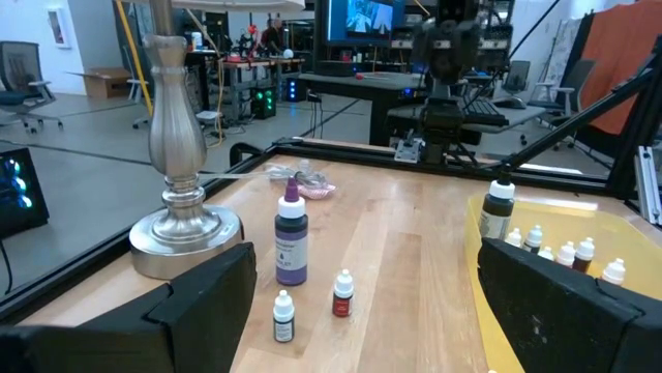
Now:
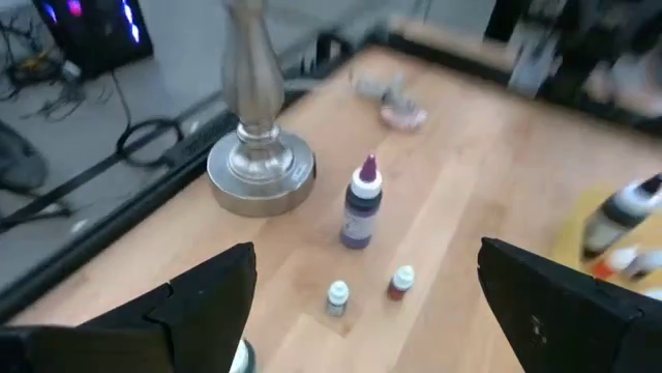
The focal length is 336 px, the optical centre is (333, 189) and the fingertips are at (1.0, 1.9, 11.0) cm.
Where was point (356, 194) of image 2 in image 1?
[283, 215]
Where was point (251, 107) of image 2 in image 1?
[178, 165]
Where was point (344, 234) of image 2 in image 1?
[280, 268]
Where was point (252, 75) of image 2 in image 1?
[178, 130]
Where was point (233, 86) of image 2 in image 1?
[159, 144]
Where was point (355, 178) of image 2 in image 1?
[280, 201]
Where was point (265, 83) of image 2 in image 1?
[189, 141]
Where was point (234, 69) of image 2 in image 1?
[162, 127]
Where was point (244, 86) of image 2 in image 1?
[171, 144]
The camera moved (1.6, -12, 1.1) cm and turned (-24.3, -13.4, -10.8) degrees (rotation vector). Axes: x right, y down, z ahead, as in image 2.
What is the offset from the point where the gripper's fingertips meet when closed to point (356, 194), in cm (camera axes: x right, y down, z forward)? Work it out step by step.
In image 1: (283, 215)
Lens distortion: small
Corrected for the turn = (283, 215) rotated by (24.3, 13.4, 10.8) degrees = (372, 65)
Shift in y = 65 - 194 = -129 px
Pixels from centre = 65 - 189 = -124 px
Depth = (focal length * move down - pixels from centre * move ahead) / shift = (336 * (-12) - (-124) * 1.1) / (-129) = (-4032 - (-136.4)) / (-129) = -3895.6 / (-129) = 30.2 cm
Right of the camera = (x - centre x) * depth / focal length = (356 - 333) * 30.2 / 336 = 2.1 cm
Down from the camera = (y - centre y) * depth / focal length = (194 - 189) * 30.2 / 336 = 0.4 cm
From the fingertips = (right, down, depth) - fingertips = (2.1, 0.4, 30.2) - (1.0, 1.9, 11.0) = (1.1, -1.5, 19.2) cm
Between the fingers? no
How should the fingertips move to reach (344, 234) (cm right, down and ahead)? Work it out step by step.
In image 1: (280, 268)
Lens distortion: small
Corrected for the turn = (280, 268) rotated by (24.3, 13.4, 10.8) degrees = (360, 120)
Shift in y = 120 - 234 = -114 px
Pixels from centre = 120 - 189 = -69 px
Depth = (focal length * move down - pixels from centre * move ahead) / shift = (336 * (-12) - (-69) * 1.1) / (-114) = (-4032 - (-75.9)) / (-114) = -3956.1 / (-114) = 34.7 cm
Right of the camera = (x - centre x) * depth / focal length = (344 - 333) * 34.7 / 336 = 1.1 cm
Down from the camera = (y - centre y) * depth / focal length = (234 - 189) * 34.7 / 336 = 4.6 cm
From the fingertips = (right, down, depth) - fingertips = (1.1, 4.6, 34.7) - (1.0, 1.9, 11.0) = (0.1, 2.7, 23.7) cm
Between the fingers? no
